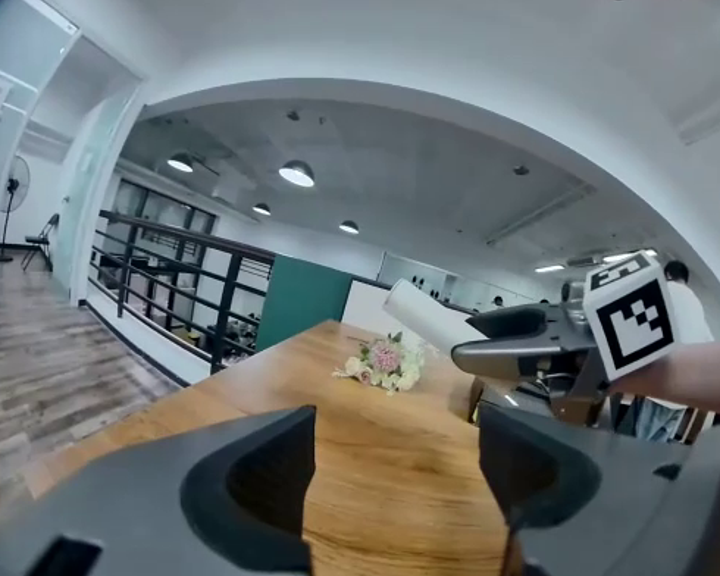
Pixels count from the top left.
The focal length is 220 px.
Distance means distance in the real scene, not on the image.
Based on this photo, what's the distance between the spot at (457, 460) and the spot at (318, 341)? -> approximately 506 mm
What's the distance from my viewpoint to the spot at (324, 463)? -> approximately 225 mm
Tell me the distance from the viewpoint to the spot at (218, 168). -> approximately 4455 mm
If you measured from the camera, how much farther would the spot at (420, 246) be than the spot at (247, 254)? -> approximately 4042 mm
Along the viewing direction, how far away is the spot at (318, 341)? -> approximately 673 mm
